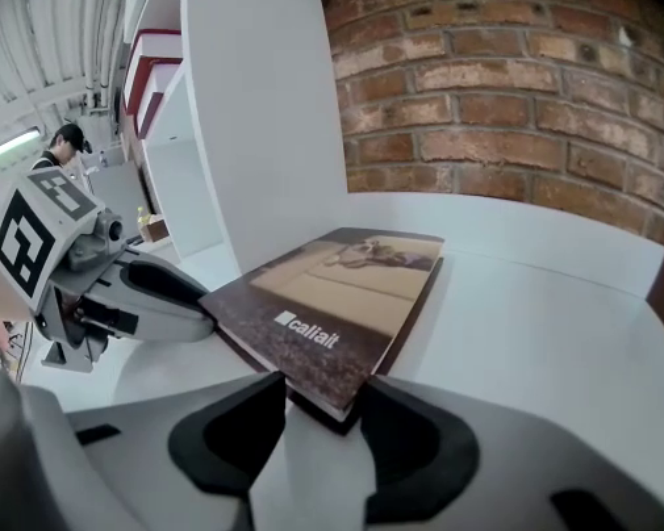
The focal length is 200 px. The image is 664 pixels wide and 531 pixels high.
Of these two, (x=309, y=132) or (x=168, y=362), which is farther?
(x=309, y=132)

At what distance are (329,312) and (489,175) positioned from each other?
33.4 centimetres

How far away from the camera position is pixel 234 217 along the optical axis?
0.176 metres

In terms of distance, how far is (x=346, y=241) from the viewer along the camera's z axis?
0.214 meters

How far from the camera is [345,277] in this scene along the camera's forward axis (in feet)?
0.492

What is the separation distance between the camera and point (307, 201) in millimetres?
255

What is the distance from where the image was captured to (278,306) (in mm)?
132

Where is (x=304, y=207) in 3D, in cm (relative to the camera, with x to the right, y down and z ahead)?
(-3.6, -7.6, 25.3)

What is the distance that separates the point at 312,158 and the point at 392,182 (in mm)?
180

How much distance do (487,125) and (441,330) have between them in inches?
12.51

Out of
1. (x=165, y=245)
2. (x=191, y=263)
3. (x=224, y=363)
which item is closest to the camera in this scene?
(x=224, y=363)

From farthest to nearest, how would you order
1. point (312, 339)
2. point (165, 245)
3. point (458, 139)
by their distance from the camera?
point (165, 245)
point (458, 139)
point (312, 339)

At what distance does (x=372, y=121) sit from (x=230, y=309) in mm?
387

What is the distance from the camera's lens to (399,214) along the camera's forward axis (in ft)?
0.999

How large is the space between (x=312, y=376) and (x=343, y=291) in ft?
0.206

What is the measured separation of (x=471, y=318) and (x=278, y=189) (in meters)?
0.232

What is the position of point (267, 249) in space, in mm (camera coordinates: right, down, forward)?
(-72, -19, 215)

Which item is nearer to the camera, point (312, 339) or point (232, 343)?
point (312, 339)

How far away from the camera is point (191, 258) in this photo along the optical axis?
0.355 metres

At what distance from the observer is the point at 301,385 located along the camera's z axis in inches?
3.53

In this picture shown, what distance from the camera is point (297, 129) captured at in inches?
8.58

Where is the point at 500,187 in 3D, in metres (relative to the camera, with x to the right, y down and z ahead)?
(0.266, -0.129, 0.254)

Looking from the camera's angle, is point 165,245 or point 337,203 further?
point 165,245
